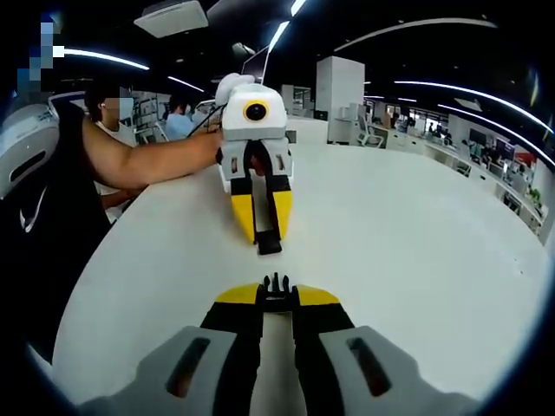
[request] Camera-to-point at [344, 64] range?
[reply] Approximately 335.8 centimeters
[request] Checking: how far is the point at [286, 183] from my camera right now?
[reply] Approximately 19.5 centimeters
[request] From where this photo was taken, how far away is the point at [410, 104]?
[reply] Approximately 370.8 centimeters
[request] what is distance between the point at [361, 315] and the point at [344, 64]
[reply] Approximately 519.6 centimeters
